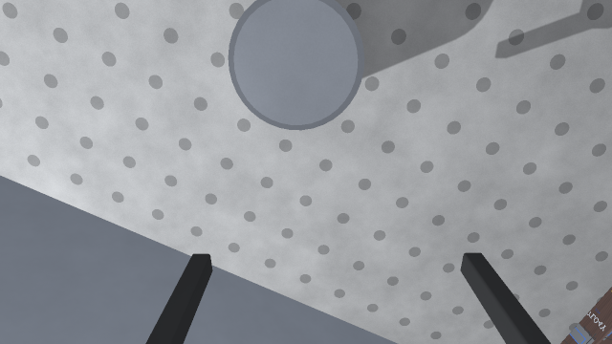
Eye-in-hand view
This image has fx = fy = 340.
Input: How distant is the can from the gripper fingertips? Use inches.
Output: 4.1 inches
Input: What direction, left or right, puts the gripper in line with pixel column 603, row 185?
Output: right
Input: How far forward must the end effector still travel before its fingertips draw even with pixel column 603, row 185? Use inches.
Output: 6.9 inches
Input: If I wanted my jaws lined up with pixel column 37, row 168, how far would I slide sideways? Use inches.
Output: left by 10.8 inches
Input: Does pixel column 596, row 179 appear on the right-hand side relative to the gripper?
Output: yes
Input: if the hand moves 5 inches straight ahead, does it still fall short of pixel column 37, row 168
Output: yes
